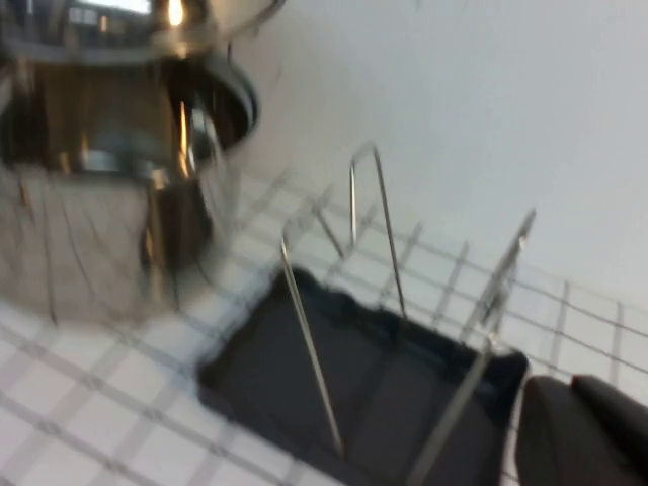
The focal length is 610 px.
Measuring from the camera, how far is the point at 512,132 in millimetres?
532

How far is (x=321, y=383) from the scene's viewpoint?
0.46 metres

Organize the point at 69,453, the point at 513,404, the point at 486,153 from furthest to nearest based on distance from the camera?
1. the point at 486,153
2. the point at 513,404
3. the point at 69,453

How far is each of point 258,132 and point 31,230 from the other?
0.30 metres

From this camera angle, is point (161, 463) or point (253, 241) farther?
point (253, 241)

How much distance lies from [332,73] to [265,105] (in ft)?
0.27

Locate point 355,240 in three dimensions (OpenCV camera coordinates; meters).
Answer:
(0.032, -0.015, 0.579)

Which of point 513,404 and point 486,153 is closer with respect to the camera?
point 513,404

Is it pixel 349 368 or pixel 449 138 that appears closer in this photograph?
pixel 349 368

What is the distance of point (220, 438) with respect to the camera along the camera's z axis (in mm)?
406

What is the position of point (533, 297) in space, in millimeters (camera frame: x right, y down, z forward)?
(193, 37, 563)

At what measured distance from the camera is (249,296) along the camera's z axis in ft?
1.66

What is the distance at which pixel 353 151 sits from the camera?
24.04 inches

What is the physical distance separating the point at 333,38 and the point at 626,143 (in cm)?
26.1

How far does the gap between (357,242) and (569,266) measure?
200mm

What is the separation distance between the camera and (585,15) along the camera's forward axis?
45.3 centimetres

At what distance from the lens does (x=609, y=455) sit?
0.09 m

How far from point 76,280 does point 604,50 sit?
0.42m

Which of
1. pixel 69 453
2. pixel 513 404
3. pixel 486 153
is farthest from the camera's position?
pixel 486 153

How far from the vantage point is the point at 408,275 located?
560mm

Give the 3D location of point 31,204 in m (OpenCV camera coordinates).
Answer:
(-0.174, -0.032, 0.373)

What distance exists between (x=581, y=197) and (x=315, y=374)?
281 mm

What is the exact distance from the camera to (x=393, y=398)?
45.5cm
